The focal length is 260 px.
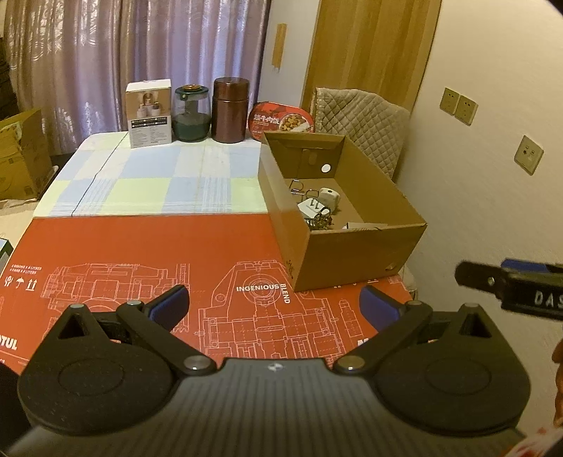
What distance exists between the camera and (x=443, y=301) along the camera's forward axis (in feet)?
2.822

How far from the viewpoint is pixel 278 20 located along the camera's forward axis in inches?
40.63

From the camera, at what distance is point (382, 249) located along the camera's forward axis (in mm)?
395

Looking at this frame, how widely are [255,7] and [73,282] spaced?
1644 mm

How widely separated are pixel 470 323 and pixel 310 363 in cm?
6.5

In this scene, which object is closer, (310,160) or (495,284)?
(495,284)

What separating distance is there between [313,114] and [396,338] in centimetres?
90.0

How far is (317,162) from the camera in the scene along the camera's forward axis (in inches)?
26.00

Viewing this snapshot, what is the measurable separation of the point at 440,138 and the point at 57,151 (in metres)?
2.360

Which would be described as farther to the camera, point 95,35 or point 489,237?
point 95,35

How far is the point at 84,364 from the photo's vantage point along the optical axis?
48 millimetres

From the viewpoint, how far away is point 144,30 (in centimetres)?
109.5

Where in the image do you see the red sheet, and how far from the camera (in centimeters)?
(141, 246), 44.2 centimeters

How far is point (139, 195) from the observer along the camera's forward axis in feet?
1.802

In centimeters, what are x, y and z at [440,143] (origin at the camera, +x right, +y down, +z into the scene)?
(64.4, -31.4, 84.5)

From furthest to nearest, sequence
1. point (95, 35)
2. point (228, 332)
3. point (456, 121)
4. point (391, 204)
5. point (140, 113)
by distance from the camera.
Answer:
point (95, 35) → point (456, 121) → point (140, 113) → point (391, 204) → point (228, 332)

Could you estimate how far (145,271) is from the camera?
0.402 metres

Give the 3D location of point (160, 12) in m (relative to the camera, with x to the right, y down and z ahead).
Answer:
(-0.673, -1.243, 1.063)
